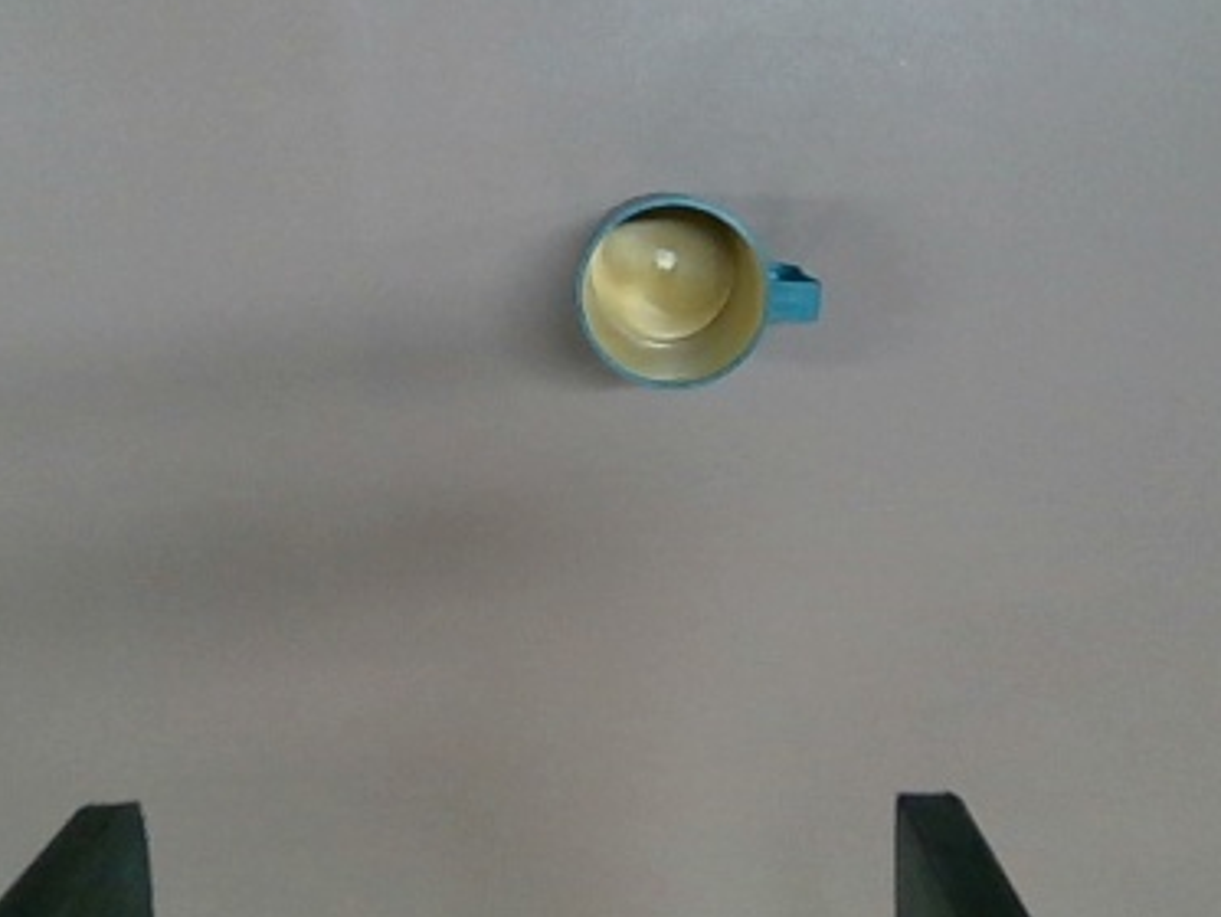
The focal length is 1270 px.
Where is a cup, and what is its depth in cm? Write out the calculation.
Position in the image: (682, 289)
Opposite edges: (597, 233), (749, 353)
Apparent span = √((749 − 597)² + (353 − 233)²) = 194 px
True span ≈ 9.7 cm
Depth = focal length × true span / apparent span = 1270 × 9.7 / 194 = 63.5 cm
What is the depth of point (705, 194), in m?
0.623
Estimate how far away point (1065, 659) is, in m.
0.663
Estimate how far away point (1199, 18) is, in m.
0.602
